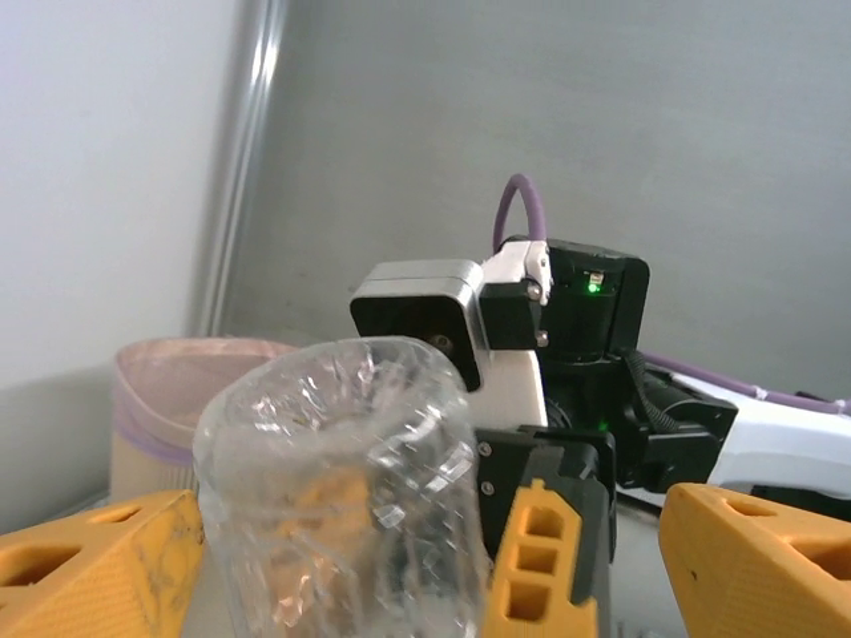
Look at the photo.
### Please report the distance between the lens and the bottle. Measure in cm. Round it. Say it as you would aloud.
nine centimetres

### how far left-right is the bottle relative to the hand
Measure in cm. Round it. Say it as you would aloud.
left: two centimetres

